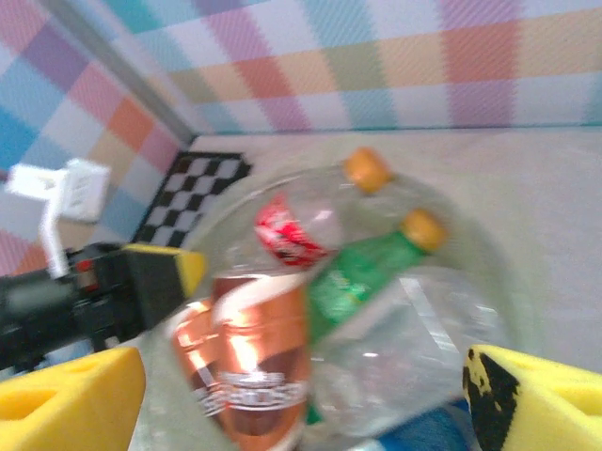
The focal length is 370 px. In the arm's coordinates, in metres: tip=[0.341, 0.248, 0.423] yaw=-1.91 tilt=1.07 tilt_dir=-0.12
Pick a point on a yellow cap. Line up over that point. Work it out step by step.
Yellow cap: at (367, 169)
Spot straight below the gripper: (397, 415)
Error right in the image ≈ 0.009 m (measured in the arm's xy plane; from this camera angle, the point appears left of the landing spot)
Error up in the image ≈ 0.138 m
Image right, in the arm's axes = (cos(yaw), sin(yaw)) = (cos(-1.91), sin(-1.91)) = (-0.333, -0.943)
Image up, in the arm's axes = (-sin(yaw), cos(yaw)) = (0.943, -0.333)
Move = error right × image right + error up × image up = 0.009 × (-0.333, -0.943) + 0.138 × (0.943, -0.333) = (0.127, -0.054) m
Goal = tip + move = (0.341, 0.248) + (0.127, -0.054) = (0.468, 0.194) m
Length of the move = √(0.127² + (-0.054)²) = 0.138 m
Lined up to begin with (within 0.02 m)? 0.138 ≥ 0.02, so no
